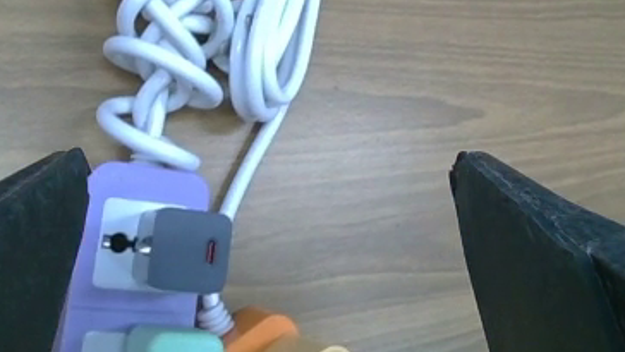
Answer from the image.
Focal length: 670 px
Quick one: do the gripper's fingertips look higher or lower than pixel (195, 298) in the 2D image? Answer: Higher
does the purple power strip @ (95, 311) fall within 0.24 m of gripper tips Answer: Yes
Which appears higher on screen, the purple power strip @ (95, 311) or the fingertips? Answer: The fingertips
